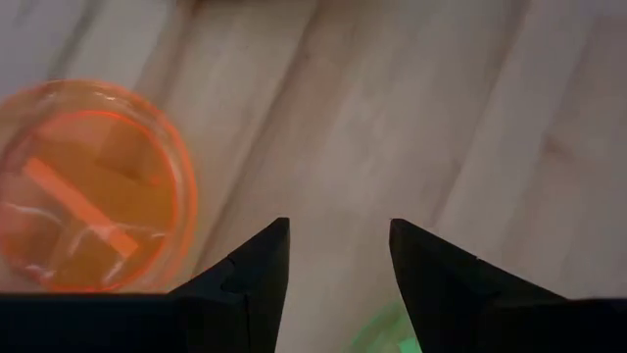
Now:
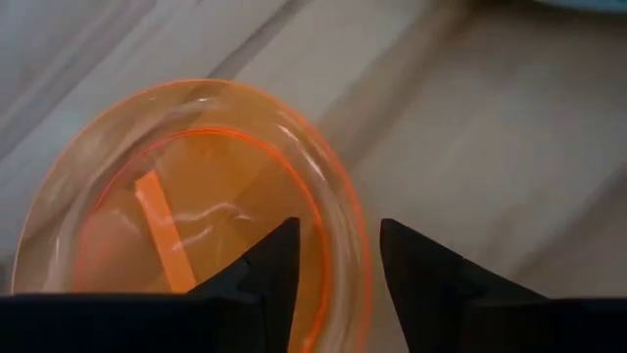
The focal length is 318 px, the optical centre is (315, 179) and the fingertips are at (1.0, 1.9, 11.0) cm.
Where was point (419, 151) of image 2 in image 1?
[196, 89]
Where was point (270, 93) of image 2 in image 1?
[99, 77]
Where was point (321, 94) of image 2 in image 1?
[131, 70]
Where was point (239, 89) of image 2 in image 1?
[75, 82]
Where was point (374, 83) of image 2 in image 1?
[159, 56]
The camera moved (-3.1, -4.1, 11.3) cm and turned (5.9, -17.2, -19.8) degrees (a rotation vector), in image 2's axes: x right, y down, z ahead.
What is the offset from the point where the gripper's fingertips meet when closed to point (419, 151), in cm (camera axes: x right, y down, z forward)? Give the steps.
Same point in image 1: (196, 89)
Lens distortion: small
Corrected for the turn = (196, 89) rotated by (-5.9, 17.2, 19.8) degrees = (325, 110)
Shift in x = 325 - 419 = -94 px
Pixels from centre = 325 - 315 = 10 px
Depth = (focal length · move right - pixels from centre · move ahead) / shift = (318 · (-3.1) - 10 · 11.3) / (-94) = (-985.8 - 113) / (-94) = -1098.8 / (-94) = 11.7 cm
Right of the camera = (x - centre x) · depth / focal length = (419 - 315) · 11.7 / 318 = 3.8 cm
Down from the camera = (y - centre y) · depth / focal length = (151 - 179) · 11.7 / 318 = -1.0 cm
Offset = (right, down, depth) - fingertips = (3.8, -1.0, 11.7) - (1.0, 1.9, 11.0) = (2.8, -2.9, 0.7) cm
Is that point where the fingertips would close? no
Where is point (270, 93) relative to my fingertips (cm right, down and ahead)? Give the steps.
Same point in image 1: (99, 77)
Lens distortion: small, but there's too little parallax to triangulate reliably
Estimated depth ≈ 13.0 cm
Right of the camera = (x - centre x) · depth / focal length = (270 - 315) · 13.0 / 318 = -1.8 cm
Down from the camera = (y - centre y) · depth / focal length = (93 - 179) · 13.0 / 318 = -3.5 cm
Offset = (right, down, depth) - fingertips = (-1.8, -3.5, 13.0) - (1.0, 1.9, 11.0) = (-2.8, -5.4, 2.0) cm
Is that point where the fingertips would close? no
